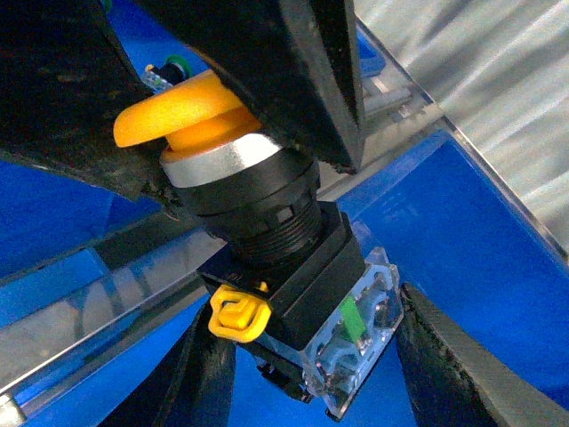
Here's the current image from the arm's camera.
### What's the camera's distance to the surface at <123, 63>, in metres? A rough figure will do.
0.08 meters.

### Is the surface at <276, 221> nearer the camera than the surface at <492, 204>, or is it the reverse?
The surface at <276, 221>.

### what depth is the surface at <508, 217> at
Report lengths in metres. A rough figure will do.
0.39 meters.

### closer one? the surface at <206, 140> / the surface at <517, 76>
The surface at <206, 140>.

### Estimate the distance from the camera to the surface at <284, 150>. Report lengths in metres. A rough figure will do.
0.07 meters.

